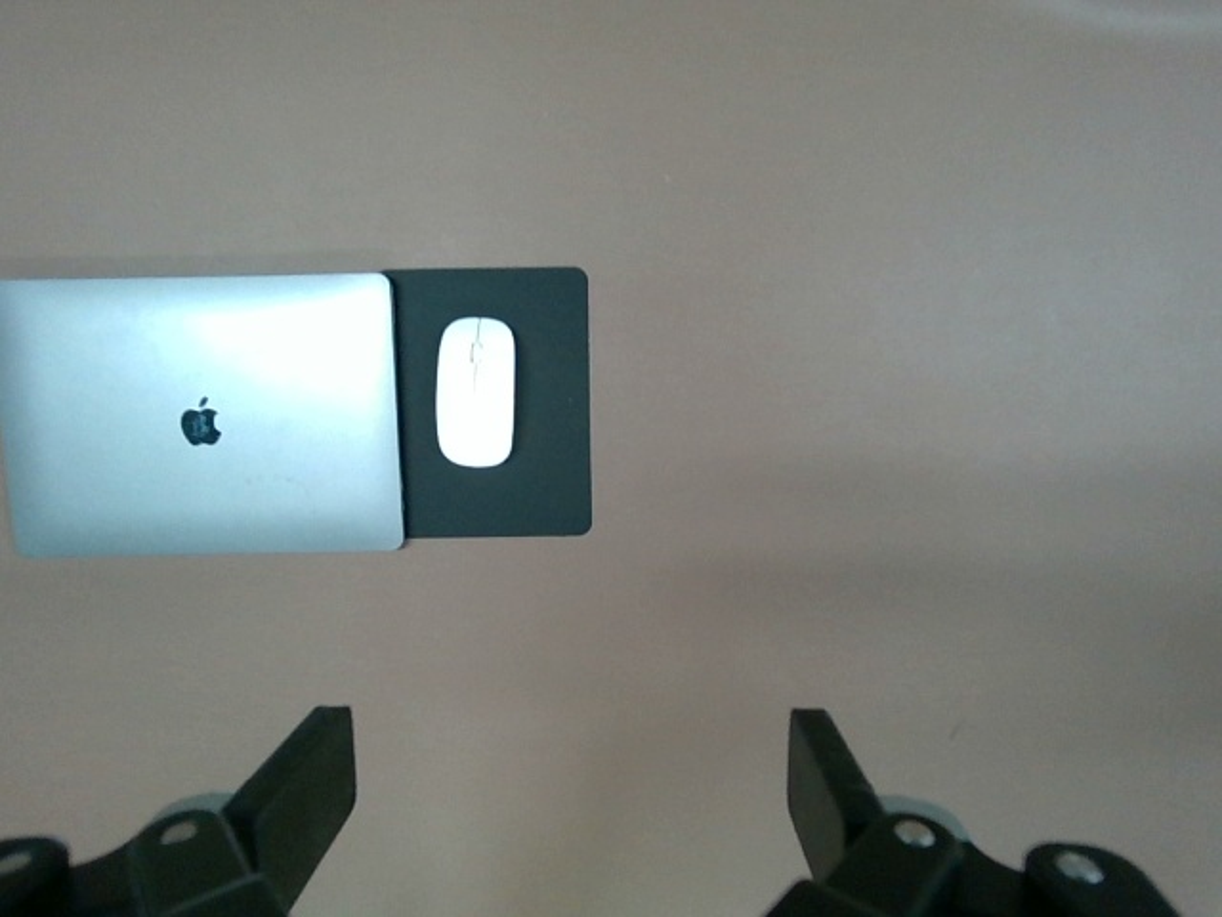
[request] If the laptop were nudged slightly to the left in the image, would the gap between it and the white mouse in the photo shrink?
[reply] No
[request] Which side should I shove the laptop from, left or right, so it slides out of the frame across the more distant side edge?
[reply] Left
